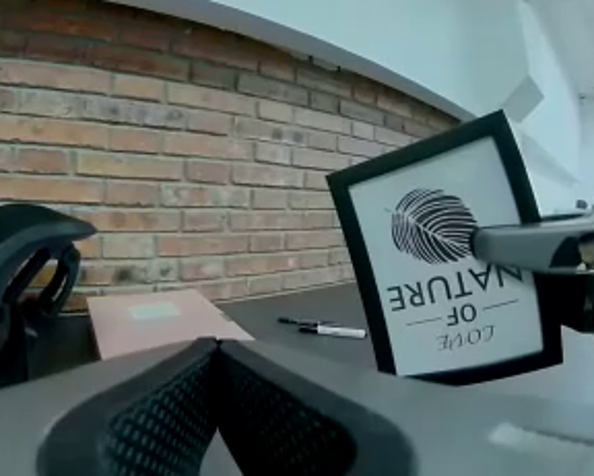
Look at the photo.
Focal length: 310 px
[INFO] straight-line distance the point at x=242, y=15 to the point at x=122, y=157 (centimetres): 39.2
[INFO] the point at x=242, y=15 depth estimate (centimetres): 53.6
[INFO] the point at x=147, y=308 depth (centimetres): 52.6
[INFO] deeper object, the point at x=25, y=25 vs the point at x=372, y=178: point at x=25, y=25
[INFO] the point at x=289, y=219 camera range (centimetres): 86.1
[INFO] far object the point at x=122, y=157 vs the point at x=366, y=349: point at x=366, y=349
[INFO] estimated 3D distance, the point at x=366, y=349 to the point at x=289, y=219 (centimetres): 39.0
